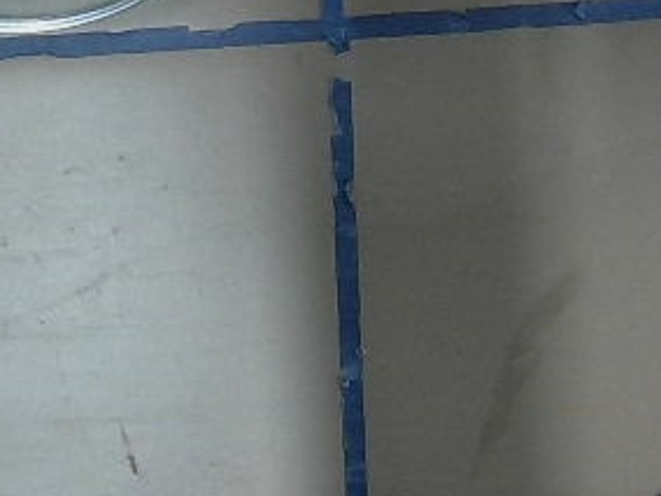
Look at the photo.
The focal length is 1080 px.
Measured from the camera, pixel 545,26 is 18 in away.
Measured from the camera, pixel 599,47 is 18 in away.
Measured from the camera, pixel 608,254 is 19 in away.
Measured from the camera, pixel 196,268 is 19 in away.
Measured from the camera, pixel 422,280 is 19 in away.
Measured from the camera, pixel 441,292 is 19 in away.
